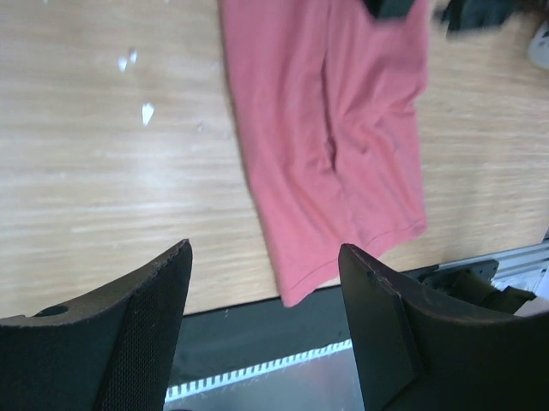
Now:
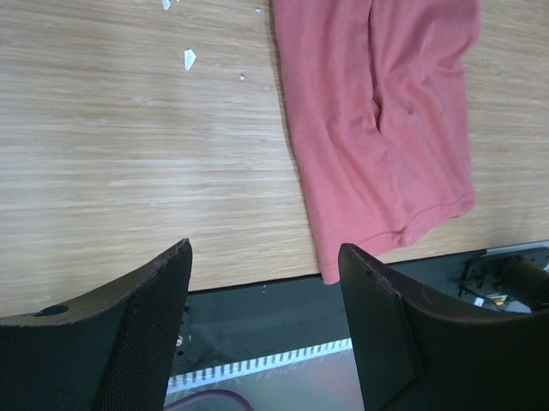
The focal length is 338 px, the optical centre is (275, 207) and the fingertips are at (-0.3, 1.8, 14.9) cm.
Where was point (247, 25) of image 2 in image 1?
[203, 80]
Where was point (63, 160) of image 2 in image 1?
[24, 211]
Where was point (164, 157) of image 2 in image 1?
[125, 204]
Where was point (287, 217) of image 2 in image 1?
[246, 249]
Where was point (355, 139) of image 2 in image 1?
[311, 179]
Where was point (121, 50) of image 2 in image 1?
[79, 108]
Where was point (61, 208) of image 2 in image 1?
[26, 255]
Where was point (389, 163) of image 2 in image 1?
[343, 199]
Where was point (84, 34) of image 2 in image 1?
[42, 96]
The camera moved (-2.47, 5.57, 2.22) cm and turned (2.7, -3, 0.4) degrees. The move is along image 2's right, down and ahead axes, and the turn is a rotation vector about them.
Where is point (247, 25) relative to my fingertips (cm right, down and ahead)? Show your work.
Match in image 1: (203, 80)
Lens distortion: small
Corrected for the turn = (203, 80) rotated by (-2.7, 3, -0.4) degrees = (222, 99)
Parallax in y = 99 - 25 = 74 px
Pixels from centre = 99 - 207 = -108 px
Depth = (focal length * move down - pixels from centre * move ahead) / parallax = (338 * 5.57 - (-108) * 2.22) / 74 = (1882.66 - (-239.76)) / 74 = 2122.42 / 74 = 28.7 cm
Right of the camera ≈ -2.4 cm
Down from the camera ≈ -15.7 cm
Offset = (right, down, depth) - fingertips = (-2.4, -15.7, 28.7) - (-0.3, 1.8, 14.9) = (-2.1, -17.5, 13.8) cm
Would the fingertips close on that exact spot? no
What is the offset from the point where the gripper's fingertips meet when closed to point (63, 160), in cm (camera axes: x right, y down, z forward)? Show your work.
Match in image 1: (24, 211)
Lens distortion: small
Corrected for the turn = (24, 211) rotated by (-2.7, 3, -0.4) degrees = (50, 228)
Parallax in y = 228 - 160 = 68 px
Pixels from centre = 228 - 207 = 21 px
Depth = (focal length * move down - pixels from centre * move ahead) / parallax = (338 * 5.57 - 21 * 2.22) / 68 = (1882.66 - 46.62) / 68 = 1836.04 / 68 = 27.0 cm
Right of the camera ≈ -17.2 cm
Down from the camera ≈ -3.8 cm
Offset = (right, down, depth) - fingertips = (-17.2, -3.8, 27.0) - (-0.3, 1.8, 14.9) = (-16.9, -5.6, 12.1) cm
Would the fingertips close on that exact spot? no
